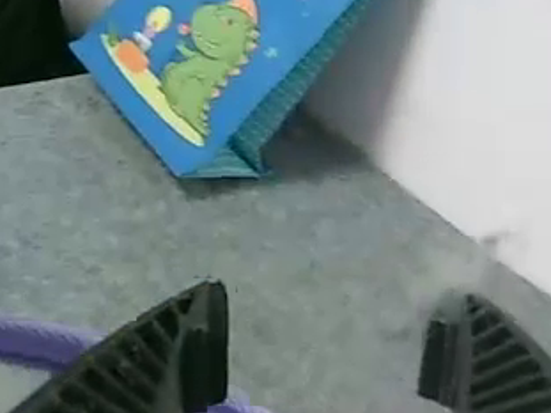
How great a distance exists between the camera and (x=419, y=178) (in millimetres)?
577

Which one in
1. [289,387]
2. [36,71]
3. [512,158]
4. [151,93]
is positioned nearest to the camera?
[289,387]

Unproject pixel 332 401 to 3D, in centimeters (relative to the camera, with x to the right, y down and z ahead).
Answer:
(3.0, 10.1, 42.4)

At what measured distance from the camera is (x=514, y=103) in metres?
0.50

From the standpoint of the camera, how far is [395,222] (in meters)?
0.55

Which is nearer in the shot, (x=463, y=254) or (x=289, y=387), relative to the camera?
(x=289, y=387)

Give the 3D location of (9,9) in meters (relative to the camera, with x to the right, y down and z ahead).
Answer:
(-0.219, -0.162, 0.657)

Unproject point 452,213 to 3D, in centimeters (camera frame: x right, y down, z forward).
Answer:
(12.5, 0.5, 56.0)

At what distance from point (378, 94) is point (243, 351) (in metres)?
0.24

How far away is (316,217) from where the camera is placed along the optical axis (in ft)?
1.78

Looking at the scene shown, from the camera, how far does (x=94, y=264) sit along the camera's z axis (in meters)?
0.47

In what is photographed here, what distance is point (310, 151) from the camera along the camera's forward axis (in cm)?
60.6

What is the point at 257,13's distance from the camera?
0.54 m

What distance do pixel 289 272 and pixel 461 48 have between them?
0.18 m

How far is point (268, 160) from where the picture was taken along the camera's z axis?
0.58m

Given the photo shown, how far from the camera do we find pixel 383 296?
492 mm

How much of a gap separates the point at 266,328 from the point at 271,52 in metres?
0.18

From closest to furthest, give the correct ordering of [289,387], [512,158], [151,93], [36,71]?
[289,387]
[512,158]
[151,93]
[36,71]

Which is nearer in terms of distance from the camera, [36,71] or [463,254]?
[463,254]

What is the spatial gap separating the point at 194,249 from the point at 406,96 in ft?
0.62

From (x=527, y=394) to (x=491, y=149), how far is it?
44.0cm

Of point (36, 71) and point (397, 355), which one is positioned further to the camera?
point (36, 71)
